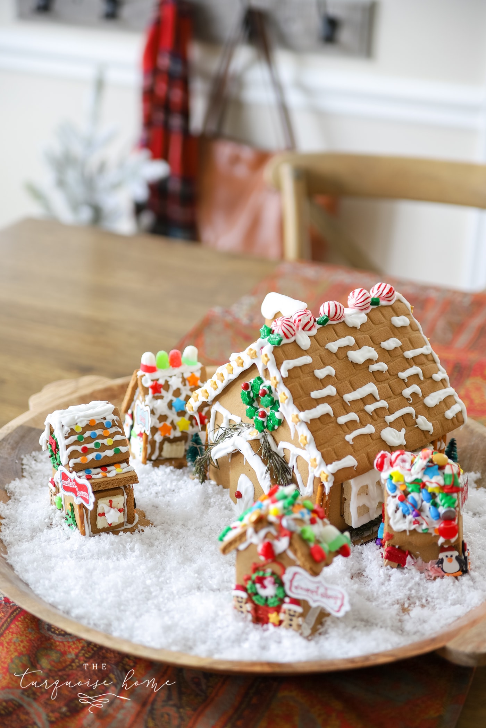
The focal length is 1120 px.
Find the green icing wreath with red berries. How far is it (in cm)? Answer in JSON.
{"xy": [261, 404], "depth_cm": 86.4}
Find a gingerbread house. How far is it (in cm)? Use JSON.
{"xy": [326, 401], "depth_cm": 84.0}
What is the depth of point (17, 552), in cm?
85.9
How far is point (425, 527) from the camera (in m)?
0.82
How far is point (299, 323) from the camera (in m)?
0.85
